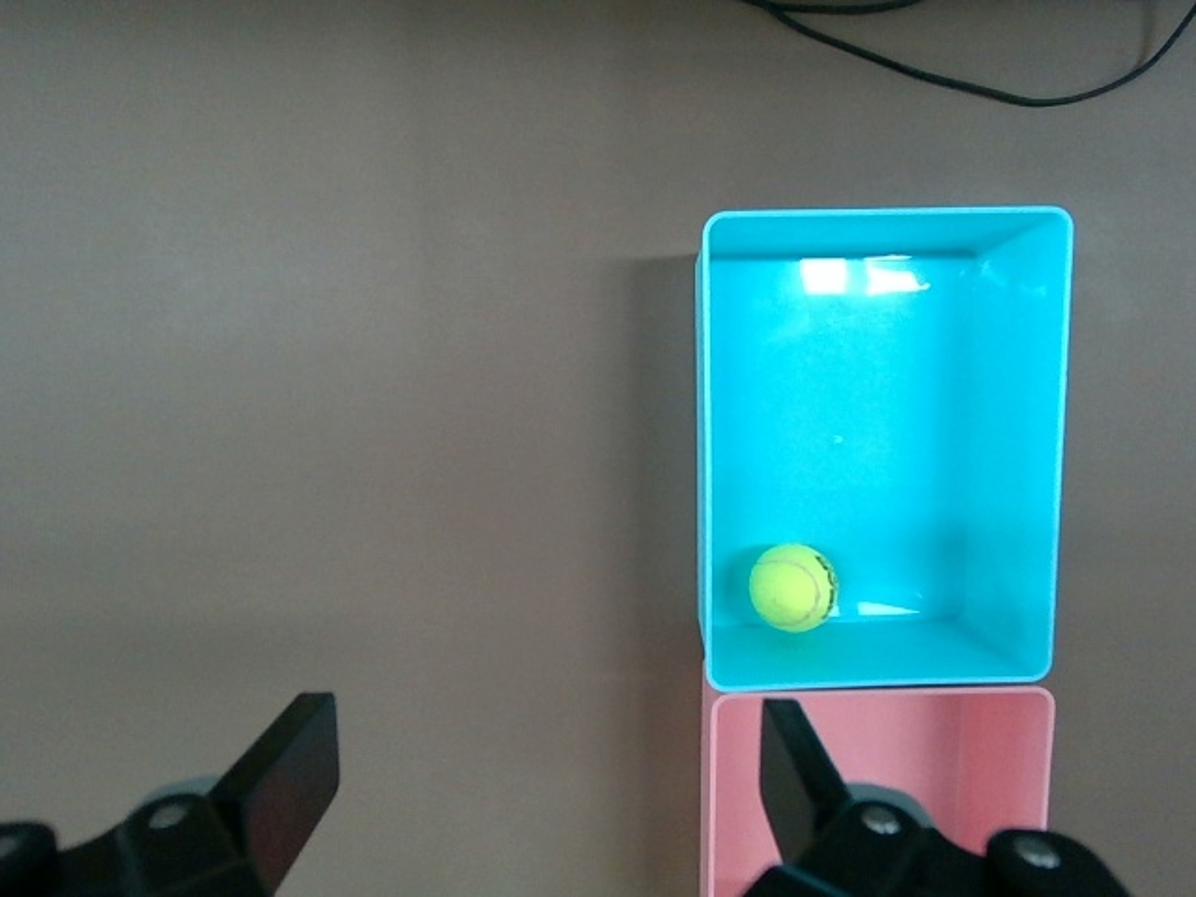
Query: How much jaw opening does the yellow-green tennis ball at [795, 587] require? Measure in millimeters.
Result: 63 mm
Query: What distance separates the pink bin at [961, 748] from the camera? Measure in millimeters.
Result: 605 mm
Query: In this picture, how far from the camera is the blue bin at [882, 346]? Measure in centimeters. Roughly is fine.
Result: 57 cm
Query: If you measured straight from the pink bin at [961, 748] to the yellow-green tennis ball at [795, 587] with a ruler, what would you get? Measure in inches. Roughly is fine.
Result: 9 in
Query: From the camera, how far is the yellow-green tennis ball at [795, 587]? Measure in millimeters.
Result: 534 mm
